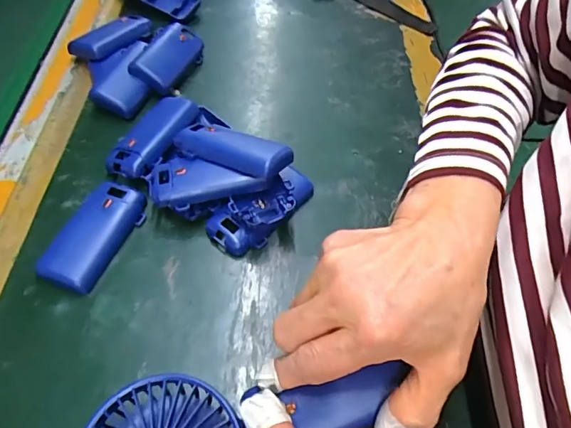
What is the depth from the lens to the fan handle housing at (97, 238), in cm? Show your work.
Edge pixels: (131, 187), (56, 284)
Physical span parallel to the image plane ≈ 9.3 cm
Span in the image = √((131 - 56)² + (284 - 187)²) = 123 px
Focal length ≈ 440 px
Depth = focal length × physical span / span in the image = 440 × 9.3 / 123 = 33.3 cm
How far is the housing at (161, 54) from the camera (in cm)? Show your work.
Edge pixels: (194, 33), (145, 83)
Physical span parallel to the image plane ≈ 7.1 cm
Span in the image = √((194 - 145)² + (83 - 33)²) = 70 px
Depth = focal length × physical span / span in the image = 440 × 7.1 / 70 = 44.6 cm
